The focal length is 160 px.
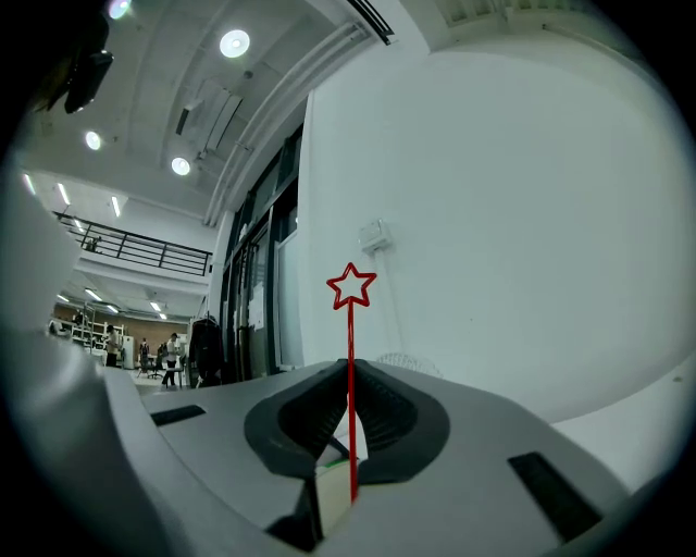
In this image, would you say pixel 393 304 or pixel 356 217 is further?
pixel 356 217

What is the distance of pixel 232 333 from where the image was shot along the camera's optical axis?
7.624ft

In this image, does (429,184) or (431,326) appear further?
(429,184)

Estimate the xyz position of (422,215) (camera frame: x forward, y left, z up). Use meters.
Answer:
(0.405, -0.195, 0.168)

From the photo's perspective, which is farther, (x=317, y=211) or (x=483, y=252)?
(x=317, y=211)

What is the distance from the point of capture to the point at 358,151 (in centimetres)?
62.9

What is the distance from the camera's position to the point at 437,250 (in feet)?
1.200

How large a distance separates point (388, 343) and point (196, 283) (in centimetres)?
527.3

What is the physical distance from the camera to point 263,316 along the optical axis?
1414mm

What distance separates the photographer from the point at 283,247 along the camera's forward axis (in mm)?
1638

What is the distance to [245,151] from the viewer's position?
8.890ft

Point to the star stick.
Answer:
(351, 349)

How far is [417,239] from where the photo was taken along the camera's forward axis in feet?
1.332

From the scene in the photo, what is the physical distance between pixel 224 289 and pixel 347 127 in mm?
3896

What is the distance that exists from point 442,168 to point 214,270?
445.4cm

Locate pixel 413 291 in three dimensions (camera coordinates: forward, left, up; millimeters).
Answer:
(387, -157, -31)

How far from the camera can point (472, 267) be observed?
1.011 ft

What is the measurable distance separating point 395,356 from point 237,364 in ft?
8.238
